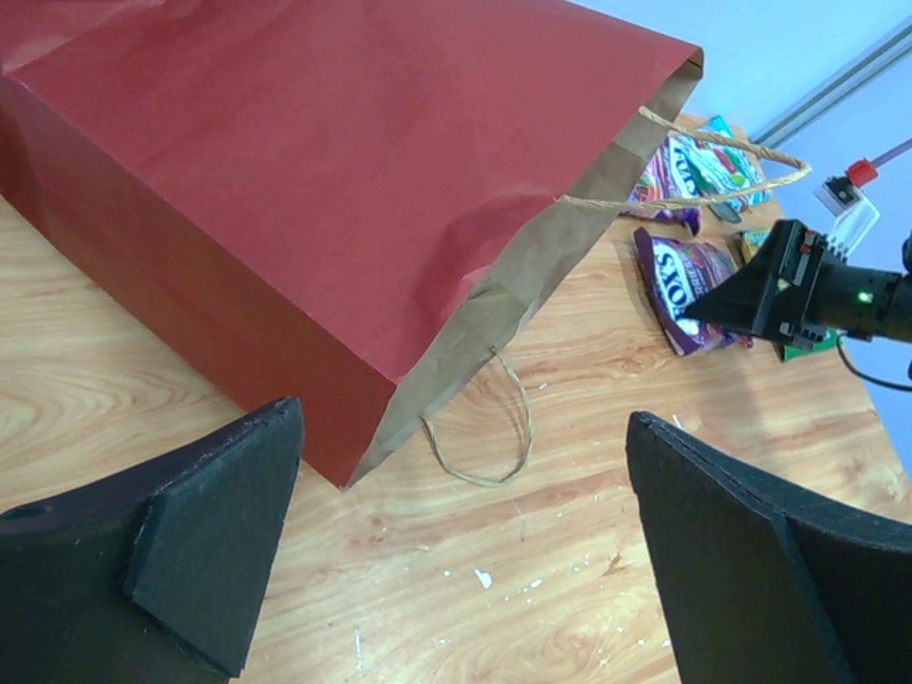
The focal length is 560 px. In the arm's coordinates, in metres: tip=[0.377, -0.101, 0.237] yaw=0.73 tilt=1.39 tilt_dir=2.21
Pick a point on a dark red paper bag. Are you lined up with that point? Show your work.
Dark red paper bag: at (311, 188)
Spot straight below the gripper: (291, 535)
Error right in the picture ≈ -0.044 m (measured parallel to the ground, though from here the point appears right of the landing spot)
Error up in the picture ≈ 0.114 m
Picture right, in the arm's axes = (cos(yaw), sin(yaw)) = (cos(0.73), sin(0.73)) = (0.745, 0.667)
Picture up, in the arm's axes = (-sin(yaw), cos(yaw)) = (-0.667, 0.745)
Move = error right * picture right + error up * picture up = -0.044 * (0.745, 0.667) + 0.114 * (-0.667, 0.745) = (-0.109, 0.056) m
Target = tip + move = (0.377, -0.101) + (-0.109, 0.056) = (0.268, -0.045) m
Distance to move = sqrt((-0.109)^2 + 0.056^2) = 0.123 m
Lined up (within 0.02 m)? 0.123 >= 0.02, so no
